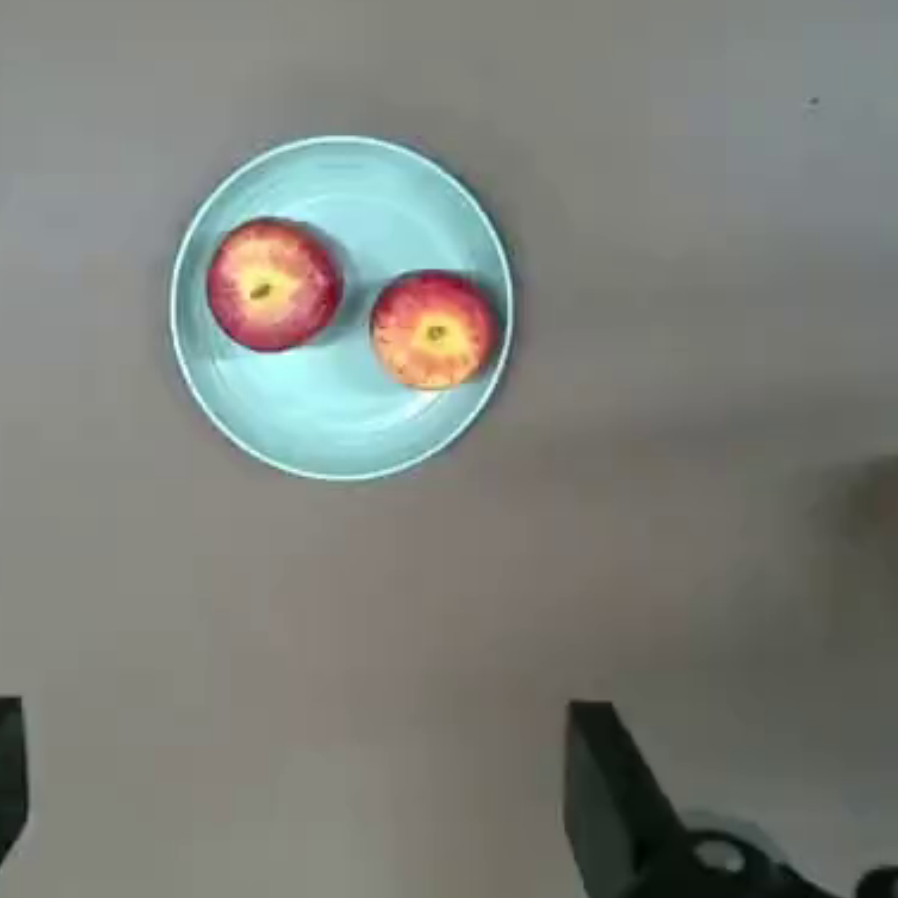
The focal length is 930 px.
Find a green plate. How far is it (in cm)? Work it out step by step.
Position in the image: (315, 408)
Edges: (343, 136), (343, 479)
Apparent span = 479 − 136 = 343 px
Real span ≈ 20.1 cm
Depth = focal length × real span / apparent span = 930 × 20.1 / 343 = 54.5 cm
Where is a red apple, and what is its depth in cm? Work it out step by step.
Position in the image: (275, 282)
Edges: (225, 239), (317, 332)
Apparent span = √((317 − 225)² + (332 − 239)²) = 131 px
Real span ≈ 6.9 cm
Depth = focal length × real span / apparent span = 930 × 6.9 / 131 = 49.0 cm
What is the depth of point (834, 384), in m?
0.55
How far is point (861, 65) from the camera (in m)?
0.52
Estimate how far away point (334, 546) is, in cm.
58.9
